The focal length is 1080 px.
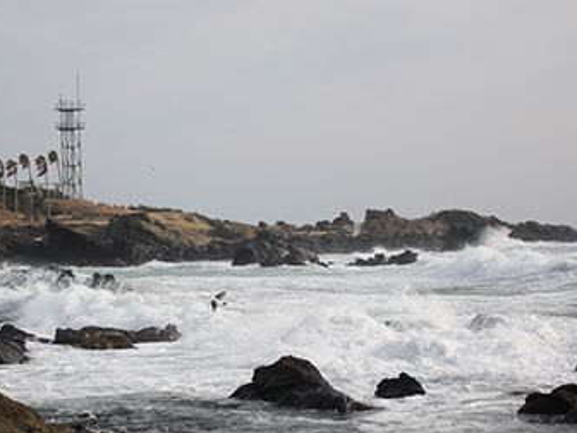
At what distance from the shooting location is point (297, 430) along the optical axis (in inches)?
616

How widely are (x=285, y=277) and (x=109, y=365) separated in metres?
39.0

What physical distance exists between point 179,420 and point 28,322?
1895cm

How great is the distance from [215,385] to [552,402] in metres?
6.41

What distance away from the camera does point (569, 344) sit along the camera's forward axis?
80.5 ft

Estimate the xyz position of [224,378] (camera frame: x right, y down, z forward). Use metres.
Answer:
(-1.26, 3.19, 21.17)

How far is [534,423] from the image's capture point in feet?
52.9

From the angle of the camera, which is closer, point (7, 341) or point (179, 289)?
point (7, 341)

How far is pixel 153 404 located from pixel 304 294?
26.6 meters

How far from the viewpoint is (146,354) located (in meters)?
25.0

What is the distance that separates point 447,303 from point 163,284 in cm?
2119

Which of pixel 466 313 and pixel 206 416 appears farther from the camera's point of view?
pixel 466 313

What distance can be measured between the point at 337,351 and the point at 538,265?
31.3m

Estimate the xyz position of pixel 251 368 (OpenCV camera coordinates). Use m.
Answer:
(-0.78, 3.20, 22.74)

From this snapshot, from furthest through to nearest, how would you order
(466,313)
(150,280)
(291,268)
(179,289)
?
(291,268), (150,280), (179,289), (466,313)

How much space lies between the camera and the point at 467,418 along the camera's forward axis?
1667 cm

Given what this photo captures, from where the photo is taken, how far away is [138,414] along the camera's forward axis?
55.6 ft

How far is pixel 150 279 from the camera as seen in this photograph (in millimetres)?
60971

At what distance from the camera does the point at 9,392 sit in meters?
19.1

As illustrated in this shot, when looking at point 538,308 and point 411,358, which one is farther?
point 538,308

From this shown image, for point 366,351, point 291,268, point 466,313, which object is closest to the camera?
point 366,351

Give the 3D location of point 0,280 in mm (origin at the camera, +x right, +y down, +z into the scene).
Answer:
(-12512, 2794, 46422)

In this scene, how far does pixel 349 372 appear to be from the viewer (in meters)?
21.9
